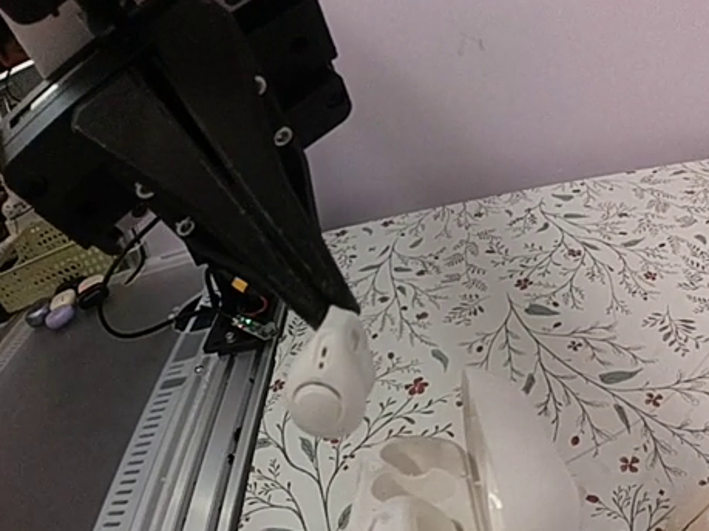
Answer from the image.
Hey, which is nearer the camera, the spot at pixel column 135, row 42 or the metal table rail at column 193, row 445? The spot at pixel column 135, row 42
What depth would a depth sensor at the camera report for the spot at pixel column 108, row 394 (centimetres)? ~52.0cm
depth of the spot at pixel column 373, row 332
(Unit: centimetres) ~49.1cm
